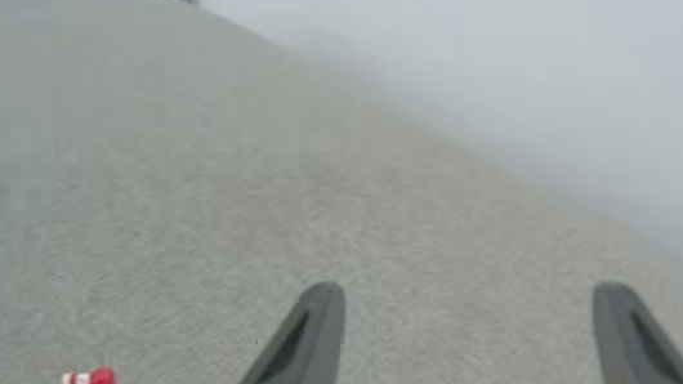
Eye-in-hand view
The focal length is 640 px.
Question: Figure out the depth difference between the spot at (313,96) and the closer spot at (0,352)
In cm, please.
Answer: 21.5 centimetres

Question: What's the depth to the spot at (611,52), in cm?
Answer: 53.4 centimetres

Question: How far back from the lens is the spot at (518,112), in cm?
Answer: 64.2 centimetres

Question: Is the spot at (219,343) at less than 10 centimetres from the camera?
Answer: no

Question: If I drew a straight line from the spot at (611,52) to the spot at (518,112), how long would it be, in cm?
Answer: 12.7 centimetres

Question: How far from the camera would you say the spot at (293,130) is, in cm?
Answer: 47.4 centimetres

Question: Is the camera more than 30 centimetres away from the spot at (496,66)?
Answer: yes

